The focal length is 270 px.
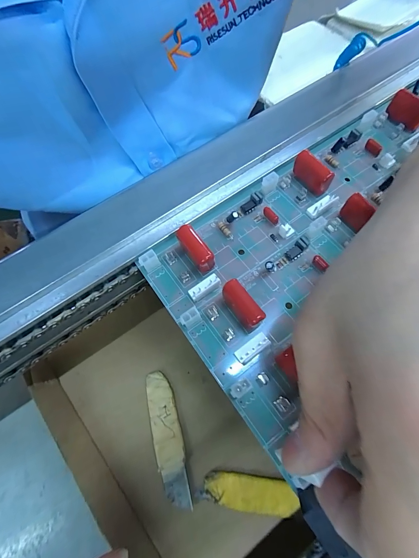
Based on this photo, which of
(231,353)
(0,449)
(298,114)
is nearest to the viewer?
(231,353)

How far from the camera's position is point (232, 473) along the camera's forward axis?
20.7 centimetres

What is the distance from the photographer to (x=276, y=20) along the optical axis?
0.160 metres

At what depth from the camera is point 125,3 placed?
0.475 feet

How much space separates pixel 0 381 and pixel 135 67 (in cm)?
21.7

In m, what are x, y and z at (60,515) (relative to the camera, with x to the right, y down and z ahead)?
(-0.114, 0.180, 0.207)

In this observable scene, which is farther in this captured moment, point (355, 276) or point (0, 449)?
point (0, 449)

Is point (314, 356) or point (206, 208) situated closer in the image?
point (314, 356)

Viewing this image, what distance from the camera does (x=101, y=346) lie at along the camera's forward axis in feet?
0.888

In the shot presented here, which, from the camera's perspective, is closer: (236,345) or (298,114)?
(236,345)

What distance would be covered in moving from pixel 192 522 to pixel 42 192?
252 millimetres

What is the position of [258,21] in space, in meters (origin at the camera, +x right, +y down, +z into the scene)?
(0.029, -0.152, 0.160)

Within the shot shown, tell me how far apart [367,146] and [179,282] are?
168 millimetres

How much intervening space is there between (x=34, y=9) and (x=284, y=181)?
0.157m

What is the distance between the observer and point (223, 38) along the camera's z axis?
6.66 inches

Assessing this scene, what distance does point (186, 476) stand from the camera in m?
0.208

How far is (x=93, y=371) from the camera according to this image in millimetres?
242

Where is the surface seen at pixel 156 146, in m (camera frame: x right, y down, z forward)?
(-0.038, -0.095, 0.195)

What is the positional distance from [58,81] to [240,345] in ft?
0.567

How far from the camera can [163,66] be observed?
174 mm

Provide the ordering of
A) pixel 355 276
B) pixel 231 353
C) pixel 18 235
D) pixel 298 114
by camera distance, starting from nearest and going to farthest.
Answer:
pixel 355 276 < pixel 231 353 < pixel 298 114 < pixel 18 235

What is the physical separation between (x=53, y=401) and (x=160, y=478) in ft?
0.340

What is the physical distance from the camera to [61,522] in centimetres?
20.5
